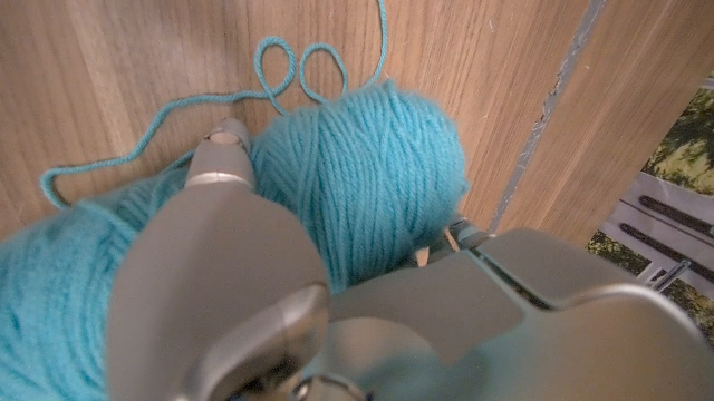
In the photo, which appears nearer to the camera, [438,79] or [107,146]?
[107,146]

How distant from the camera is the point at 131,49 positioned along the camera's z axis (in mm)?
117

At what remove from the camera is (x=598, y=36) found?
215mm

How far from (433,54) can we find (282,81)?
0.348 ft

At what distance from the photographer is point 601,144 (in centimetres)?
29.0

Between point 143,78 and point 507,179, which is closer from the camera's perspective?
point 143,78

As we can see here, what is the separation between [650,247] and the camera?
358mm

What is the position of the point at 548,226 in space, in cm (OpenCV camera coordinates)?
(26.0, 1.8, 33.7)

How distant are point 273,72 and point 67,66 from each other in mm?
90

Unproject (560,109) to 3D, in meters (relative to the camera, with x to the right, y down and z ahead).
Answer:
(0.199, -0.093, 0.242)

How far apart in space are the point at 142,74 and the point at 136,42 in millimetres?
12

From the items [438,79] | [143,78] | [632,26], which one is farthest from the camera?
[632,26]

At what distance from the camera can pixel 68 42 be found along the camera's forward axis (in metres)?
0.110

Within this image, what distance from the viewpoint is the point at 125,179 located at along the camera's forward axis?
0.142 metres

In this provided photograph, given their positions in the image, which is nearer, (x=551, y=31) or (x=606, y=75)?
(x=551, y=31)

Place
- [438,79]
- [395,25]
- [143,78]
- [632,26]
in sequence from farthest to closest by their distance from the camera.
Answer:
1. [632,26]
2. [438,79]
3. [395,25]
4. [143,78]

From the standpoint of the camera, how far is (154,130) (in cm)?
13.6

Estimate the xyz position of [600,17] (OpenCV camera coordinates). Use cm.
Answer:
(20.3, -15.0, 20.7)

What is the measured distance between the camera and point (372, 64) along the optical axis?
0.161m

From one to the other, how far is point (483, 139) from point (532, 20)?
85 mm

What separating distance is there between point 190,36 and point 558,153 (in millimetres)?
340

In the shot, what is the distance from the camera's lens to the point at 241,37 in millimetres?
130

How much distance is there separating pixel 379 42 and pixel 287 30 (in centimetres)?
5.7
